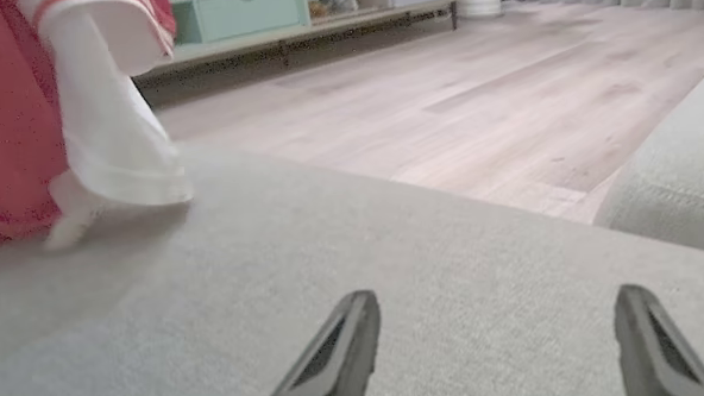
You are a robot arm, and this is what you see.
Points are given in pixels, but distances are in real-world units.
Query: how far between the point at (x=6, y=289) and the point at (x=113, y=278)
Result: around 54mm
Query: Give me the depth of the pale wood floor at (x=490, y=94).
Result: around 1906mm
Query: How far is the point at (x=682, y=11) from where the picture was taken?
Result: around 2987mm
